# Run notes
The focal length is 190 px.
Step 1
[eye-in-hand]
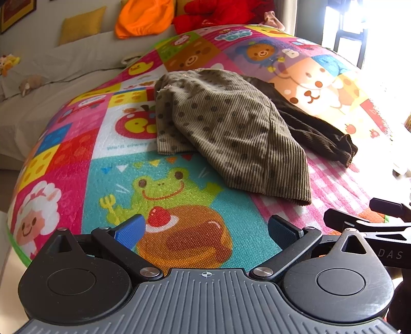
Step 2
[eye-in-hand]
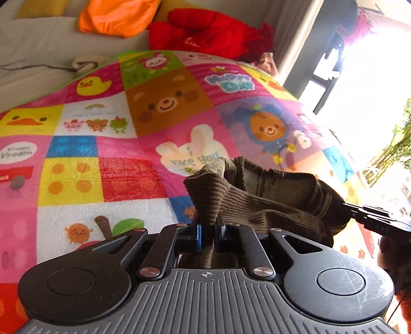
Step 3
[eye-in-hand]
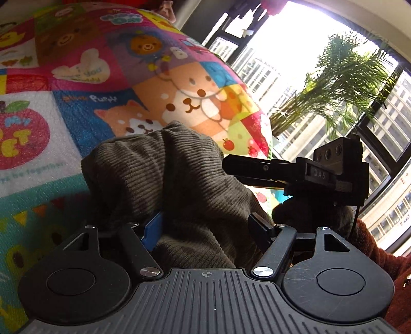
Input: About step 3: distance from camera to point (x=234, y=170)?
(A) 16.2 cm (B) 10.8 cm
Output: A
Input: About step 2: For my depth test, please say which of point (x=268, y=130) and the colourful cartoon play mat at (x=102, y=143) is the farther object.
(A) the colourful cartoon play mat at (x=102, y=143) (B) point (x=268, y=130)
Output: B
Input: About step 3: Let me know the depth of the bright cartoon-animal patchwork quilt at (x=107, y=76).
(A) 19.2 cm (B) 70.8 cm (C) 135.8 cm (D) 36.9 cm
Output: D
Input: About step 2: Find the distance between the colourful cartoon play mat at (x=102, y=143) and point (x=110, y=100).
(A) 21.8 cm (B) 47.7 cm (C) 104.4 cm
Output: A
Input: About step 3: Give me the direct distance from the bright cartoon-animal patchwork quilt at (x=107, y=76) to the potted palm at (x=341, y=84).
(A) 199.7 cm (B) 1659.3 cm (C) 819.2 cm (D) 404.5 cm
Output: A
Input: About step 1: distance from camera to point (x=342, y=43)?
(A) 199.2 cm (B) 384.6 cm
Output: A
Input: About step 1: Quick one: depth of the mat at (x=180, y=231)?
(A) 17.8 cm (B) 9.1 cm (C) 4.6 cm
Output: A
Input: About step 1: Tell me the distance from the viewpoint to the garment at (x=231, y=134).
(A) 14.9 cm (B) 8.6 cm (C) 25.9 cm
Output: C
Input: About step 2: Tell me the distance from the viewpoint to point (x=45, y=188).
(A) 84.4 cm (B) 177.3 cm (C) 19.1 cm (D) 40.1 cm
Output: C
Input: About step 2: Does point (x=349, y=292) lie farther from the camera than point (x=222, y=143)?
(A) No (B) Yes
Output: A
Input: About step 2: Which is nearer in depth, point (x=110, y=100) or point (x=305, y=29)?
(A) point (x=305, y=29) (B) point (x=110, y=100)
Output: B
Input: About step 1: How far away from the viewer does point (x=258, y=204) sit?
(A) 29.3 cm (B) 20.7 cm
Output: B
